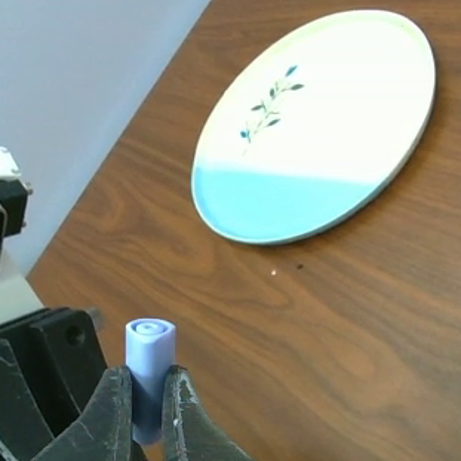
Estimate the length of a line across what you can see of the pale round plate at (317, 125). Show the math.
Real span ≈ 20.5 cm
Opposite edges: (213, 229), (415, 27)
Span in the image = √((415 - 213)² + (229 - 27)²) = 286 px
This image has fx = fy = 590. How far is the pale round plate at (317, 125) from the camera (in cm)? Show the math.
Distance = focal length × real span / span in the image = 590 × 20.5 / 286 = 42.3 cm
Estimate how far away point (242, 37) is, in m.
0.573
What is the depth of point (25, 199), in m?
0.218
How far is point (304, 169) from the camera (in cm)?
44.2
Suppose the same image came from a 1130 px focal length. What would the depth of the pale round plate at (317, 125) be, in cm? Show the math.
Distance = focal length × real span / span in the image = 1130 × 20.5 / 286 = 81.0 cm
